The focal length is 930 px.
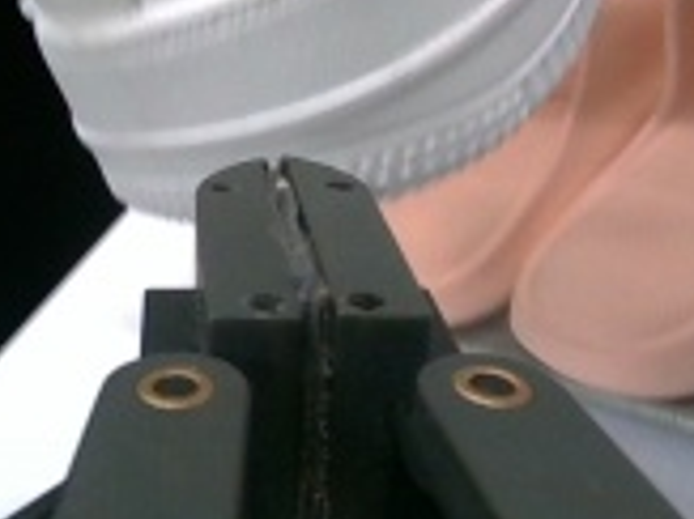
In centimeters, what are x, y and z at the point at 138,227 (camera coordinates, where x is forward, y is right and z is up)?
(58.1, -13.4, 2.0)

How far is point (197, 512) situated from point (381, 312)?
2.6 centimetres

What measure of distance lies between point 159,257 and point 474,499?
49.3cm

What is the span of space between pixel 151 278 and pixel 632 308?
0.966ft

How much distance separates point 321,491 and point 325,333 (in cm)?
1.4

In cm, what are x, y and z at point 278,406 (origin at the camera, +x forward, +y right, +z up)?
(8.2, -0.6, -1.3)

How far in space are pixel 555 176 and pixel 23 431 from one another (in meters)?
0.303

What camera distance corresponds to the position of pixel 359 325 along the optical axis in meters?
0.079

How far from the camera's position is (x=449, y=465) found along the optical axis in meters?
0.069

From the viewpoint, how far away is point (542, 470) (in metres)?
0.066

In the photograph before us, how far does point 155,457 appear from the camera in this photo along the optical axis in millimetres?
64

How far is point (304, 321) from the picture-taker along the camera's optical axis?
82 mm

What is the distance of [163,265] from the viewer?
53.3 cm

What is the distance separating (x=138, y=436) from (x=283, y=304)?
0.83 inches

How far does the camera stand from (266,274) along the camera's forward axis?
0.284ft

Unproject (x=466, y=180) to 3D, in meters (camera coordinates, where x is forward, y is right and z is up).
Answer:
(0.402, 0.048, 0.034)

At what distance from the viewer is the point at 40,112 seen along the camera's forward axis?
3.925 feet

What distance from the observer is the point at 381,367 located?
0.080 metres
